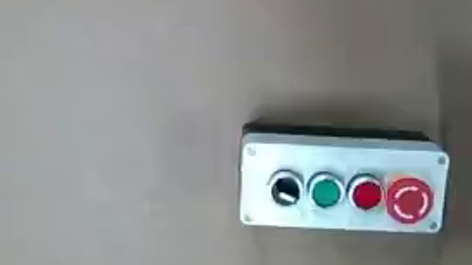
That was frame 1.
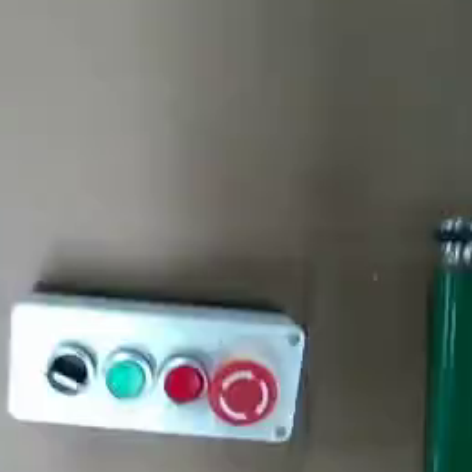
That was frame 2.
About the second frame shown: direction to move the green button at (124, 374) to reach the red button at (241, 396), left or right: right
